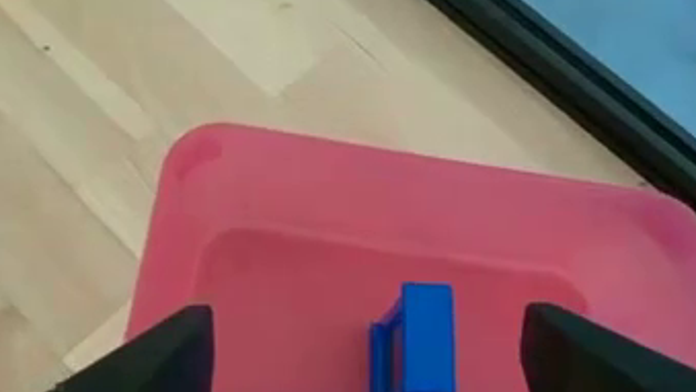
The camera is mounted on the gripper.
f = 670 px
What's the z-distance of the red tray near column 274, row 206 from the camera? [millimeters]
Approximately 270 mm.
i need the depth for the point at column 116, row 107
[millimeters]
Approximately 294 mm.
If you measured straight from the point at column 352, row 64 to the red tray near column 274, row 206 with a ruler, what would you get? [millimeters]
Approximately 91 mm.
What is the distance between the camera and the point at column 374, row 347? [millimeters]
Approximately 259 mm.
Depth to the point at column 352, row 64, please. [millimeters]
Approximately 323 mm.
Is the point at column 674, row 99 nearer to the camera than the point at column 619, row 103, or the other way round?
The point at column 619, row 103.
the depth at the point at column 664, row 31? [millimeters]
Approximately 1510 mm.
